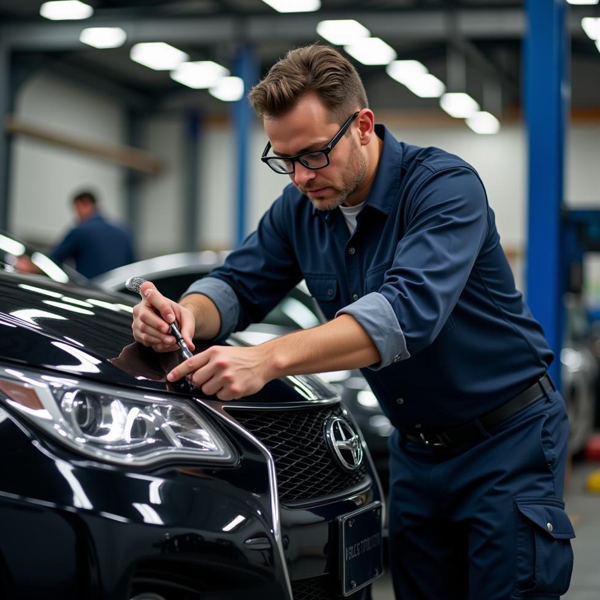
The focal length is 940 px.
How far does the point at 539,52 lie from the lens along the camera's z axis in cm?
530

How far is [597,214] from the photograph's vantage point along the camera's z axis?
17.2 ft

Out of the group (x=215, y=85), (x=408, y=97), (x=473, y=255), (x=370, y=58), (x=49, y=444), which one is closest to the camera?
(x=49, y=444)

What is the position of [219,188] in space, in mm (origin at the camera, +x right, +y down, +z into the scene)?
(-1546, -2141, 17947)

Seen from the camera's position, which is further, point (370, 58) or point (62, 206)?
point (62, 206)

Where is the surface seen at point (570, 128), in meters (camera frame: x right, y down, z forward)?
(4.71, -2.99, 16.30)

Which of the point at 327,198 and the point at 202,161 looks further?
the point at 202,161

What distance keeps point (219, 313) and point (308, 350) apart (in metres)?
0.58

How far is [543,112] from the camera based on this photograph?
5.26m

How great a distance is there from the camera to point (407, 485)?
81.3 inches

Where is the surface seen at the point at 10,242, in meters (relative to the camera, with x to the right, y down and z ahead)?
(-0.83, -0.16, 2.68)

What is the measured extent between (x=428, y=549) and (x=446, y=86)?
13.6 meters

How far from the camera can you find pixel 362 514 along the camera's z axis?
1.85m

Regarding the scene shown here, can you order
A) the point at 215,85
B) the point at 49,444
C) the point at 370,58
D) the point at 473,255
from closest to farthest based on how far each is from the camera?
1. the point at 49,444
2. the point at 473,255
3. the point at 370,58
4. the point at 215,85

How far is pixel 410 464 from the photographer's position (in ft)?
6.76

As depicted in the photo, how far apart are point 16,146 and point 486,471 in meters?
13.9

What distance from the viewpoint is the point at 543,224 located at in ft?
17.1

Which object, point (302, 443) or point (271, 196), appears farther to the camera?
point (271, 196)

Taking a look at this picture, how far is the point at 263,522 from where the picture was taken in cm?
153

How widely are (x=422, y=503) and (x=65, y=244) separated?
5.25 meters

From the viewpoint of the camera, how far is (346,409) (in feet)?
6.93

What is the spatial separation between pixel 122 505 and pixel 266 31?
9.80 meters

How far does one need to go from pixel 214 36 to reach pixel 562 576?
9725 millimetres
